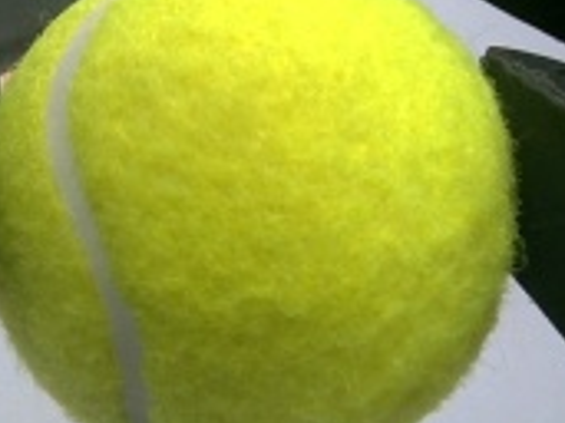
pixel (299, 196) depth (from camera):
7.8cm
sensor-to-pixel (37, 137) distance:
8.4cm
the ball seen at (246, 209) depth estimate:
7.7cm
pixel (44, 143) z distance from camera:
8.3cm
